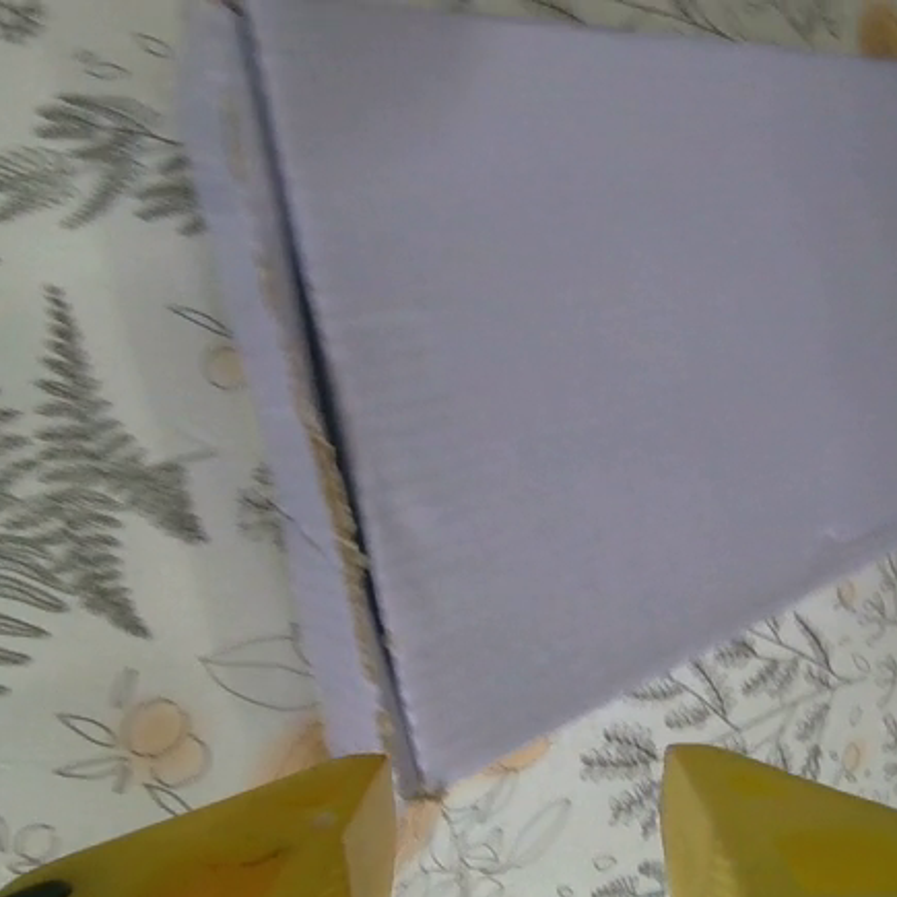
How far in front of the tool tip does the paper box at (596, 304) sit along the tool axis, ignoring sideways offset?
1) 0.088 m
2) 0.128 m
1)
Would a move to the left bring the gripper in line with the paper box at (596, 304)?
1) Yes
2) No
2)
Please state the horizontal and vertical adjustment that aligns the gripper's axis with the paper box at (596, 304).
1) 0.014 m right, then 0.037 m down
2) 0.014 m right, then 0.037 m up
2)
